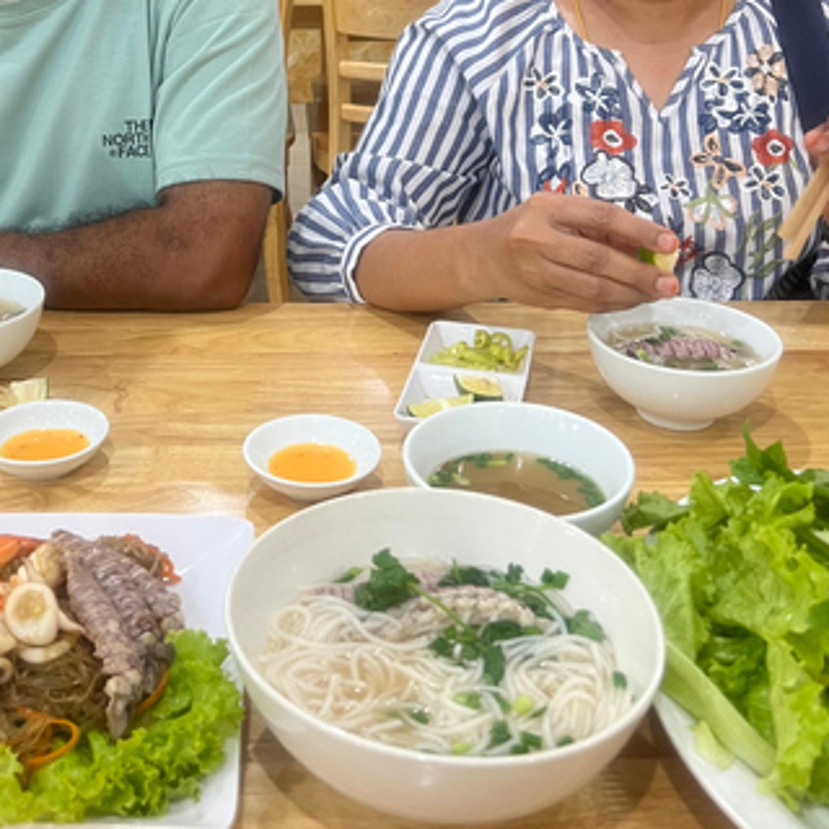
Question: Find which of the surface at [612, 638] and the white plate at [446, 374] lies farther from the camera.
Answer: The white plate at [446, 374]

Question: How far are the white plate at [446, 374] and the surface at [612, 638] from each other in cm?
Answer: Approximately 28.2 centimeters

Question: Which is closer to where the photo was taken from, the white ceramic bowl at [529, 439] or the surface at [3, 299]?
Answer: The white ceramic bowl at [529, 439]

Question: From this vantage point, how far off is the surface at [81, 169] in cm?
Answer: Approximately 108.8 centimeters

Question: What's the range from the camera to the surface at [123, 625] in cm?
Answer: Approximately 64.7 centimeters

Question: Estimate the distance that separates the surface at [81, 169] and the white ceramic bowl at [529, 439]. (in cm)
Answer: Approximately 46.7 centimeters

